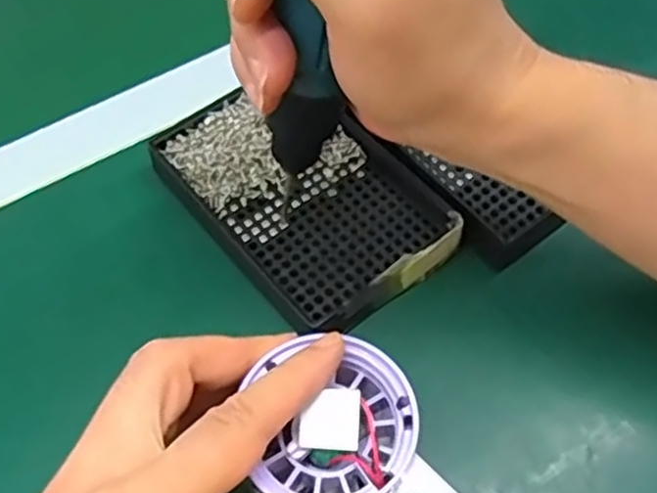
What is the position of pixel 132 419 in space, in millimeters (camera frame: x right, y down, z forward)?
(-61, 54, 218)

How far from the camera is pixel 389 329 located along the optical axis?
12.59 inches

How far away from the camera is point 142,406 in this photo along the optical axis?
22.1 centimetres

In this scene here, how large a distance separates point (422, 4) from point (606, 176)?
89 millimetres

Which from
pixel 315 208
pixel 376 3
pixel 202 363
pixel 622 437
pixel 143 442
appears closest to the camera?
pixel 376 3

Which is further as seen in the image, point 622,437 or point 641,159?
point 622,437

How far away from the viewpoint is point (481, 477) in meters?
0.285

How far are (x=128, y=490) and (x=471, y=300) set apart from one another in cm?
19.3

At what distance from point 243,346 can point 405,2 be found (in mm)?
128

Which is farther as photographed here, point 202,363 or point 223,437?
point 202,363

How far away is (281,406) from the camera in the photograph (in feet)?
0.722

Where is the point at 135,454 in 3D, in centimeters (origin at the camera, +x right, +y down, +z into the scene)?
(-5.9, 6.3, 21.3)

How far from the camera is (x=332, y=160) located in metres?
0.354

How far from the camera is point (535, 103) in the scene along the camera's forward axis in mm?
230

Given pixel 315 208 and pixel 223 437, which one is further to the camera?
pixel 315 208

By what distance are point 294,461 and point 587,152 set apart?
143 mm

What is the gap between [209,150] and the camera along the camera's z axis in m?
0.353

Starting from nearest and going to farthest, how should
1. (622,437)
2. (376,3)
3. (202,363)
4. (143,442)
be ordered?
1. (376,3)
2. (143,442)
3. (202,363)
4. (622,437)

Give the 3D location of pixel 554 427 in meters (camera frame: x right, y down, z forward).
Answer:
(0.094, 0.076, 0.296)

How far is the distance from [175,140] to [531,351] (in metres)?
0.202

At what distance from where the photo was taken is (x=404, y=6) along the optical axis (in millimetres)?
194

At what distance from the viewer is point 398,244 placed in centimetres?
33.0
